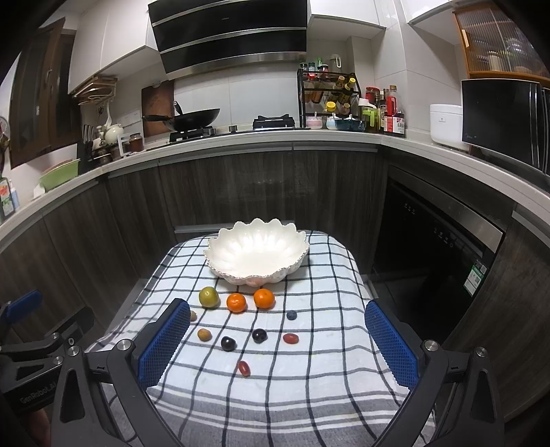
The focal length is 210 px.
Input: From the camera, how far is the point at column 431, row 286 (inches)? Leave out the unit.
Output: 20.5
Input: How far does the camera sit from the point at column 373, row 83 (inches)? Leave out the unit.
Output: 36.7
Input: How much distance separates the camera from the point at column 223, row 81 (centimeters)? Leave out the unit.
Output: 105.2
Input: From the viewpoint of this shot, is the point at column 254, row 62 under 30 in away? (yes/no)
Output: no
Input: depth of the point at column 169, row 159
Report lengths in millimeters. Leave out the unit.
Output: 783
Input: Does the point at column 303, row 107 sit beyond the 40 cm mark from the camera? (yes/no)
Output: yes
